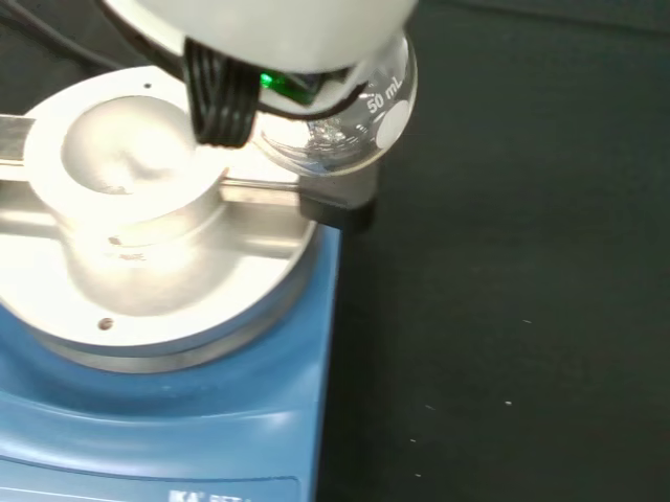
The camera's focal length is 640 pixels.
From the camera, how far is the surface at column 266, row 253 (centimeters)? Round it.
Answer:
26cm
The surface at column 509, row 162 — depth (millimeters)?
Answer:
397mm
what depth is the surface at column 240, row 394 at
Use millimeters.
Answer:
258mm
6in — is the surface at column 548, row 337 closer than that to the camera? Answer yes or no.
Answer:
no
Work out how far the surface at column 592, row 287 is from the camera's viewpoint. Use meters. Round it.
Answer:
0.35m
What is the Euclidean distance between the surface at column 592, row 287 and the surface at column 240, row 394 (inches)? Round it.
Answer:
8in
